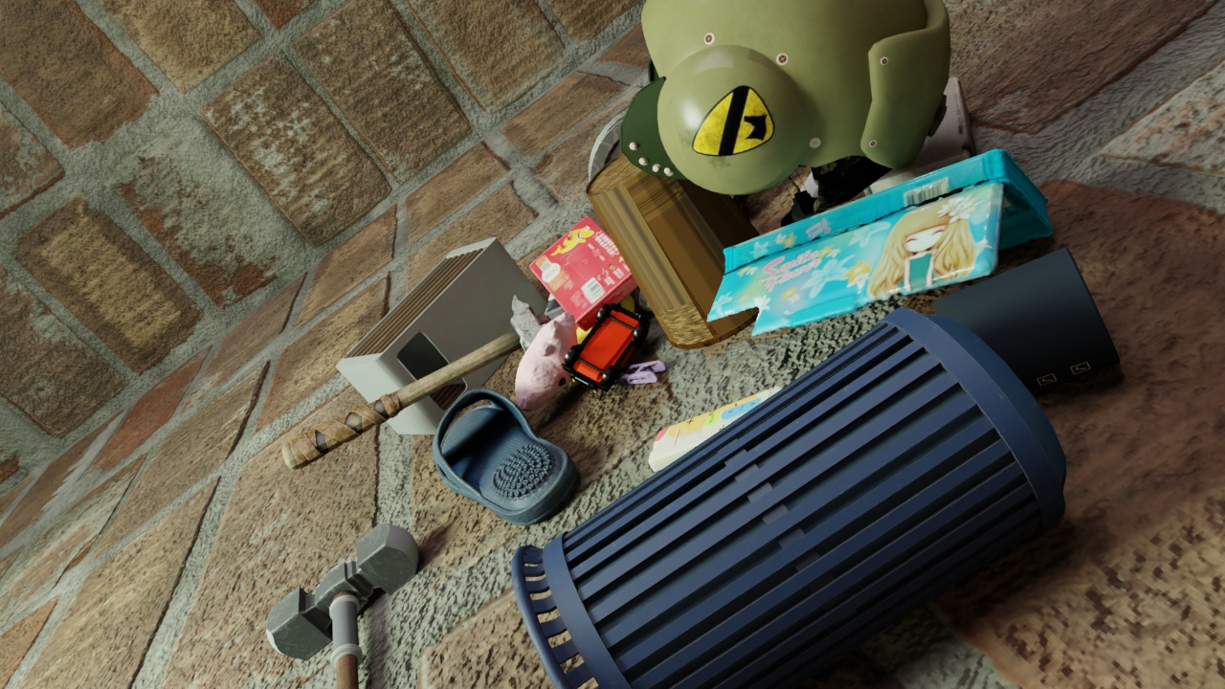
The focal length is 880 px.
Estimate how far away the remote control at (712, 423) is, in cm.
66.8
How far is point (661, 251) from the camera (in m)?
0.75
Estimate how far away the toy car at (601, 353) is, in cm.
85.4
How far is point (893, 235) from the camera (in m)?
0.60
